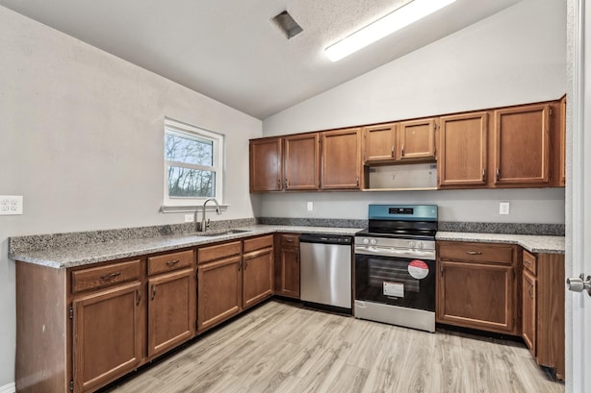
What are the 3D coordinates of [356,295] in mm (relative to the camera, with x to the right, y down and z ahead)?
(639, 1036, 3087)

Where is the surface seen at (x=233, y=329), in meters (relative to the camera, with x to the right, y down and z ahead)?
(-0.59, 1.27, 2.80)

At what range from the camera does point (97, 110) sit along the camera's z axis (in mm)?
2317

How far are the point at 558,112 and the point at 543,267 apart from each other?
1.43m

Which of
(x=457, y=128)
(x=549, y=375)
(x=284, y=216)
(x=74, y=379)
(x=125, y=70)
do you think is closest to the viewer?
(x=74, y=379)

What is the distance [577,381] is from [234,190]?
3436mm

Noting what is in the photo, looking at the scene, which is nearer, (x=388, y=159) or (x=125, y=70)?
(x=125, y=70)

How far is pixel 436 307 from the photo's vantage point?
2.78 m

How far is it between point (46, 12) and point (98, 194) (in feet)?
4.12

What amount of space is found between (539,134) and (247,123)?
324cm

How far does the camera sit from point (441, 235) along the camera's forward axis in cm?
286

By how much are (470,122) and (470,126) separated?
0.04 m

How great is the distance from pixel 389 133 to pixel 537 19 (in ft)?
5.59

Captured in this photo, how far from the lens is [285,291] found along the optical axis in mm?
3511

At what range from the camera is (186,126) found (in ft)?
10.5

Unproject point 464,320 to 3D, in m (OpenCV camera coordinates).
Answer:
(1.53, 1.13, 2.69)

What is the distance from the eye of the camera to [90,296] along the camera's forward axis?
173 cm

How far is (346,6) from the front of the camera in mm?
2443

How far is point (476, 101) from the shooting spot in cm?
313

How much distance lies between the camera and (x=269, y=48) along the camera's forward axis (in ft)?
9.11

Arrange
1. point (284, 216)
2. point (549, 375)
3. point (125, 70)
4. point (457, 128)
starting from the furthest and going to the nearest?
point (284, 216) > point (457, 128) > point (125, 70) > point (549, 375)

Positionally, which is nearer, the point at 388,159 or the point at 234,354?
the point at 234,354

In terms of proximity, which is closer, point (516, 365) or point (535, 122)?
point (516, 365)
